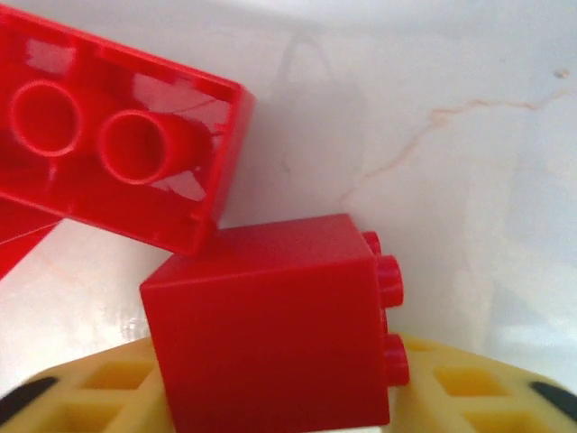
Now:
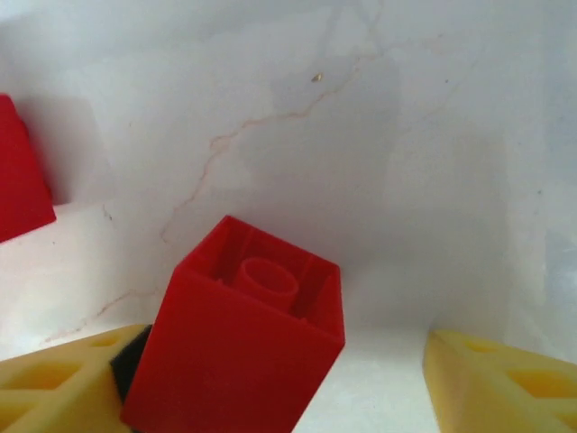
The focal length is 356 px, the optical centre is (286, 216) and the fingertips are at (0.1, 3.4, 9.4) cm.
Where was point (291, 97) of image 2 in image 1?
[530, 88]
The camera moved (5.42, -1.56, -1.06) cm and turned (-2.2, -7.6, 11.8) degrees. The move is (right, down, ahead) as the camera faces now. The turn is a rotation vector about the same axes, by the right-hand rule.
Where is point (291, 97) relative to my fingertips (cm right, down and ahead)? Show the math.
Same point in image 1: (530, 88)
Lens distortion: small
With the camera's turn undone = (530, 88) rotated by (2.2, 7.6, -11.8) degrees = (574, -1)
Shift in x = 574 - 291 = 283 px
Pixels from centre = 574 - 286 = 288 px
Depth = (focal length * move right - pixels from centre * move ahead) / shift = (356 * 5.42 - 288 * (-1.06)) / 283 = (1929.52 - (-305.28)) / 283 = 2234.8 / 283 = 7.9 cm
Right of the camera = (x - centre x) * depth / focal length = (291 - 286) * 7.9 / 356 = 0.1 cm
Down from the camera = (y - centre y) * depth / focal length = (97 - 216) * 7.9 / 356 = -2.6 cm
From the fingertips = (right, down, depth) - fingertips = (0.1, -2.6, 7.9) - (0.1, 3.4, 9.4) = (0.0, -6.0, -1.5) cm
Is that point where the fingertips would close? no
